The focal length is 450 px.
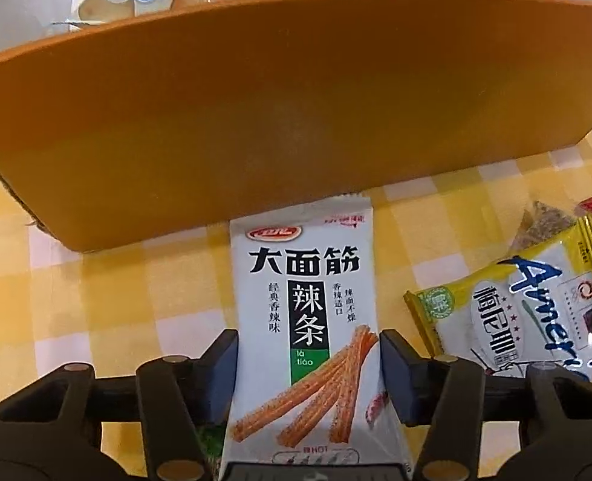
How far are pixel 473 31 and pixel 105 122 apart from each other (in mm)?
111

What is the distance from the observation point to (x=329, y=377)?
14.6cm

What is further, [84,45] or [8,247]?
[8,247]

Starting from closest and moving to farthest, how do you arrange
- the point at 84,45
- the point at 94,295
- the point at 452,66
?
1. the point at 84,45
2. the point at 452,66
3. the point at 94,295

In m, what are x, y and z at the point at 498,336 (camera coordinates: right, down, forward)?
(0.081, 0.039, 0.166)

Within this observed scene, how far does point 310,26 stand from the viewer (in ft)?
0.342

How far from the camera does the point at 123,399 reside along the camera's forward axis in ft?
0.300

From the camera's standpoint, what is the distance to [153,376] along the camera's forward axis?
0.309 ft

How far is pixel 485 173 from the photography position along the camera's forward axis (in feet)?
0.735

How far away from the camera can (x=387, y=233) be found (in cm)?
20.5

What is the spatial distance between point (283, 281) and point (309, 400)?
4.6 cm

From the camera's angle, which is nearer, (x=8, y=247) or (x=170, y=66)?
(x=170, y=66)

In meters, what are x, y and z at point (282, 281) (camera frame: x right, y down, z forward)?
(-0.005, 0.015, 0.167)

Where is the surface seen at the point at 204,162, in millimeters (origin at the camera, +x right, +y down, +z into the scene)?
(-31, -26, 149)

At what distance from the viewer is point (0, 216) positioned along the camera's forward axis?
0.186 meters

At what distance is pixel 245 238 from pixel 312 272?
0.105 feet

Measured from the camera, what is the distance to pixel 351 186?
0.203 meters

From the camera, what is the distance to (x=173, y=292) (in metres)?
0.184

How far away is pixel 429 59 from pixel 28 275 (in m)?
0.184

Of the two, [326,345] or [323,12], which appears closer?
[323,12]

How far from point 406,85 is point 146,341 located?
0.138 metres

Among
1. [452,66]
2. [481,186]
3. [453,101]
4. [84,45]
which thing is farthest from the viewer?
[481,186]

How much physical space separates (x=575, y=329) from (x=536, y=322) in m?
0.018
